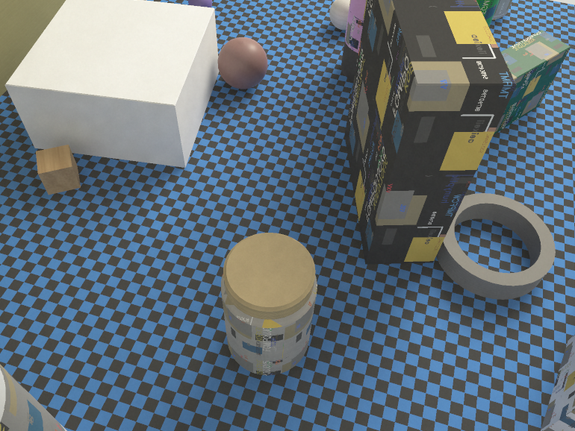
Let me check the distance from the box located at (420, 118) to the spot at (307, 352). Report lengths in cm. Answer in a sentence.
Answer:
That's roughly 20.6 centimeters.
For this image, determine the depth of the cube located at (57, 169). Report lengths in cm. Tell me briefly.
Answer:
About 49.9 centimeters.
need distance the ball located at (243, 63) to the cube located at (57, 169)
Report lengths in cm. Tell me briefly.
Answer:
Straight line: 22.2 centimeters.
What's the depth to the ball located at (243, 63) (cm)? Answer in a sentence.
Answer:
The camera is 58.1 centimeters from the ball located at (243, 63).
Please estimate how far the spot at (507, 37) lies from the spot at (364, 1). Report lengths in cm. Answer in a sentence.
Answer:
I'd say 25.6 centimeters.
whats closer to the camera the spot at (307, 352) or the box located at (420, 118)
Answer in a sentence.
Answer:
Pretty sure it's the box located at (420, 118).
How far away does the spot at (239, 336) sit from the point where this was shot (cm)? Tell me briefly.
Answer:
Looks like 37.3 centimeters.
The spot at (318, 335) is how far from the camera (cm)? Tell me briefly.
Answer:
Close to 44.0 centimeters.
